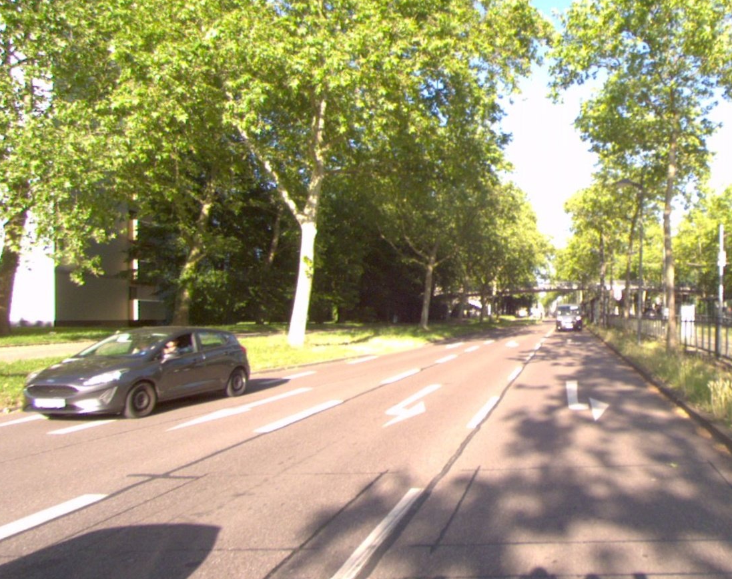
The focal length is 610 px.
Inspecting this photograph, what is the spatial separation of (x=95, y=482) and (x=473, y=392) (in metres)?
7.34

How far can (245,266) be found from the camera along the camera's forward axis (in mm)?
44960

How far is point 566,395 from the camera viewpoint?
11463 millimetres

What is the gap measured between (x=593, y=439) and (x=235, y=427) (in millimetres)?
5800

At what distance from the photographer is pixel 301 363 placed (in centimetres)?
2071

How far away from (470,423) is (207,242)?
1313 inches

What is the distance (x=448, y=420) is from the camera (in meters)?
9.80

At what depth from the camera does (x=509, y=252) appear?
50.6 m

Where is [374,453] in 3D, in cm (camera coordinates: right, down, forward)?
(18, 204, 781)

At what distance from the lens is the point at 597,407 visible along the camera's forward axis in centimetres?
975

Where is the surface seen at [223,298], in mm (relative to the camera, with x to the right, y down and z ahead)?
(-7544, 591, 39571)

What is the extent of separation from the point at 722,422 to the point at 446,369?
12.1 meters

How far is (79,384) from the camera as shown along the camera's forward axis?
36.4 feet

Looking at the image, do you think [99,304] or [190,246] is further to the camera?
[99,304]

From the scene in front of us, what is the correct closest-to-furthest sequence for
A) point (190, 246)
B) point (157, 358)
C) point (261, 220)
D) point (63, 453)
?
1. point (63, 453)
2. point (157, 358)
3. point (190, 246)
4. point (261, 220)

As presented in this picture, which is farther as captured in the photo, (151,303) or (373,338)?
(151,303)

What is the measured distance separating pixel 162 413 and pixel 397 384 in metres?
5.13

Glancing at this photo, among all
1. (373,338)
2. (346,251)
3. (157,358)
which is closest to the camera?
(157,358)

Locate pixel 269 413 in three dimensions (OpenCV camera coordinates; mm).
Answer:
(-1575, 2257, 11988)

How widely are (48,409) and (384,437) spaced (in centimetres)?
536

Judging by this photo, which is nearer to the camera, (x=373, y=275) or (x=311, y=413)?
(x=311, y=413)

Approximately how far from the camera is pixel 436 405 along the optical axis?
11356 mm

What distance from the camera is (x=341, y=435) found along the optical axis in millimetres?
9244
